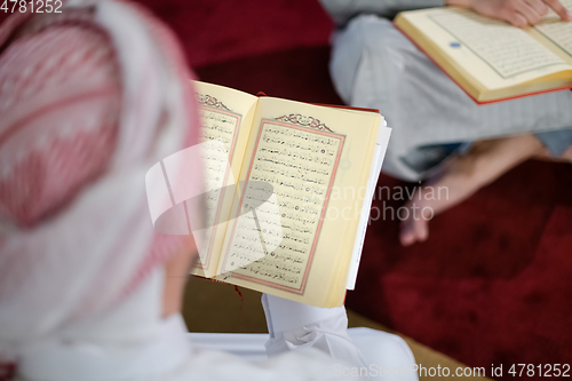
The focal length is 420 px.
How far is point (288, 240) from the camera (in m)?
0.403
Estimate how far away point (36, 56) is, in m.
0.239
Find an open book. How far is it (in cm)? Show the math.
Location: (287, 193)
Edge pixels: (271, 97), (301, 301)
Apparent size = √((301 - 271)² + (301 - 97)²) = 206 px
Actual size ≈ 20.0 cm
Depth = focal length · actual size / apparent size = 420 · 20.0 / 206 = 40.8 cm
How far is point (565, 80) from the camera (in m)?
0.452
